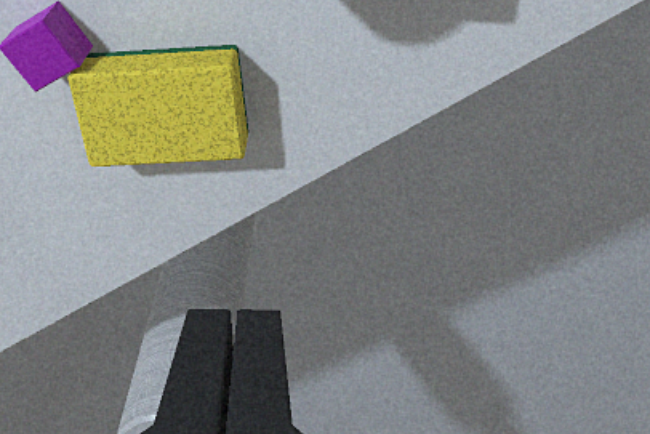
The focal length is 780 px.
how far the block at (47,47) from gripper fingers
Use inches. Return JSON.
Answer: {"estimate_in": 14.0}
Left or right: where is the sponge at (160,106) relative to the jaws? Return JSON.
Answer: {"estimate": "left"}
Left or right of the gripper: the spot at (346,151)? Return JSON.
Answer: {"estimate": "right"}
Please find the distance between the spot at (56,4) and the gripper's fingertips. Use inches. Return JSON.
Answer: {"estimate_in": 14.8}
tcp to the sponge at (160,106) along the approach axis, how far
Use inches. Return JSON.
Answer: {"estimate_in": 12.0}
